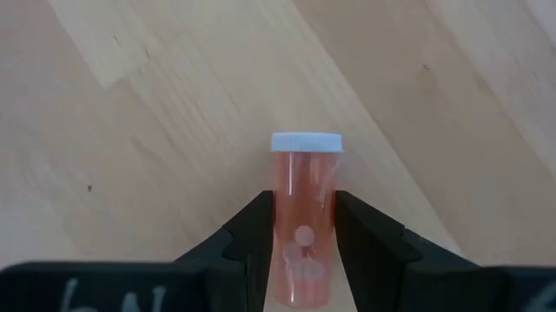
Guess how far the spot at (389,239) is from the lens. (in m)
0.066

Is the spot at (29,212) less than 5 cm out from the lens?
no

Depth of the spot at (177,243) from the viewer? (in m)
0.120

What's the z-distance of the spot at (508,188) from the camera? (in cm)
11.5

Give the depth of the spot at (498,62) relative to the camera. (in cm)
11.7

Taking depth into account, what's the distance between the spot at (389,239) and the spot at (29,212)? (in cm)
14.9

